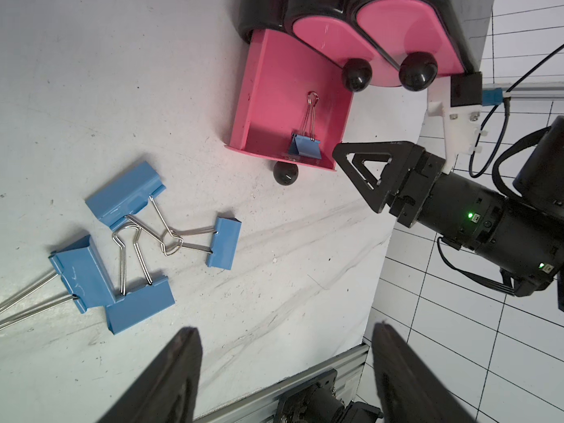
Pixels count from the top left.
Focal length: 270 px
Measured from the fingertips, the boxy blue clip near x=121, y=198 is 16.9 cm away.
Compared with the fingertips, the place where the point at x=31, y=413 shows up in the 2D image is lower.
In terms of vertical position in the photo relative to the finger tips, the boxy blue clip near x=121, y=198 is further up.
